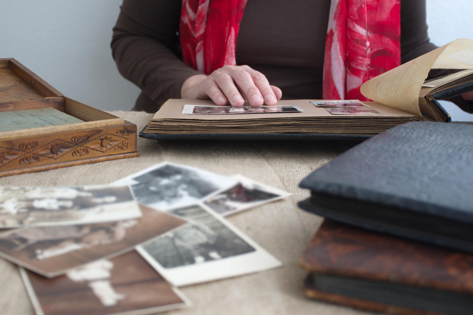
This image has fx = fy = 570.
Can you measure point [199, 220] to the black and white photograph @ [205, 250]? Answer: 3.8 centimetres
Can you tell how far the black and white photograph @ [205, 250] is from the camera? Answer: 41.9 centimetres
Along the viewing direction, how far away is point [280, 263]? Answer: 41.5 centimetres
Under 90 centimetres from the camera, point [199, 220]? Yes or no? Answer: Yes
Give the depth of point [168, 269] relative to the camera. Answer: 40.1 centimetres
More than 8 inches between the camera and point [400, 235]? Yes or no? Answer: Yes
